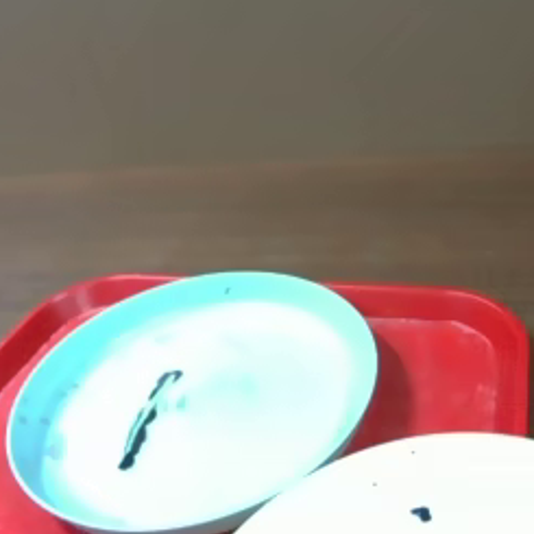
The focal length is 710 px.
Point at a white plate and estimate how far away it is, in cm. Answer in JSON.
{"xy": [195, 399], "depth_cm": 37.5}
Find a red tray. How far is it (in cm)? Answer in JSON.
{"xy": [452, 338], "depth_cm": 39.7}
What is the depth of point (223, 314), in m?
0.433
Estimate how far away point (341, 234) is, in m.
0.519
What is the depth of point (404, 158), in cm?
62.4
